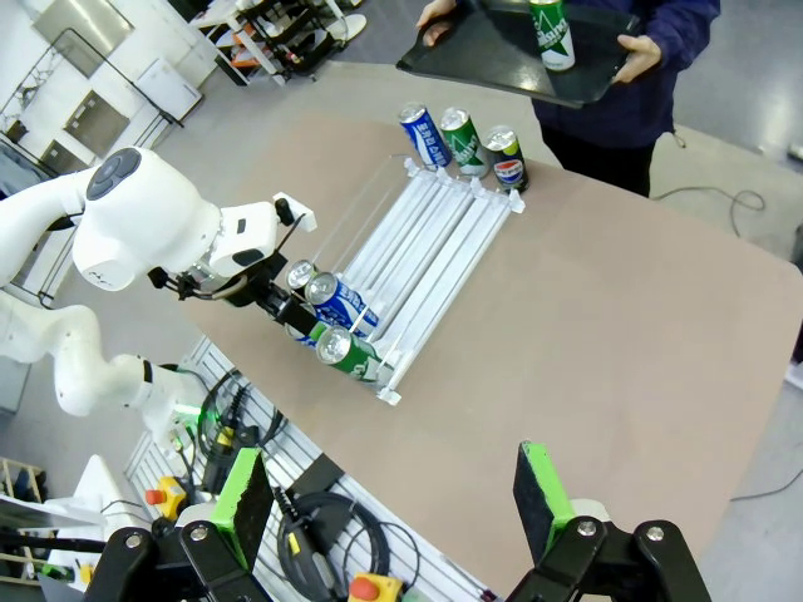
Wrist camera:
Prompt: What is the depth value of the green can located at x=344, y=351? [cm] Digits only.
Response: 56.9

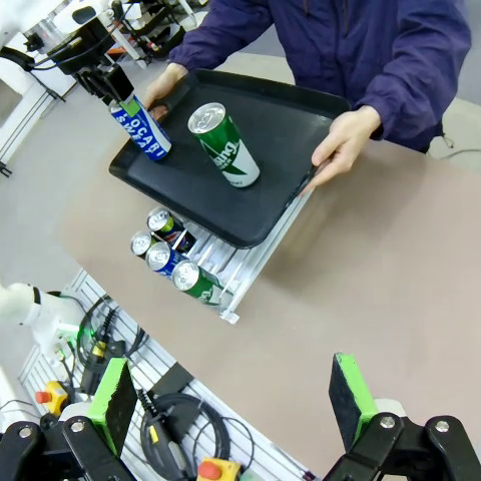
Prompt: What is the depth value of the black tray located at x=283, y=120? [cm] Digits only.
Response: 57.2

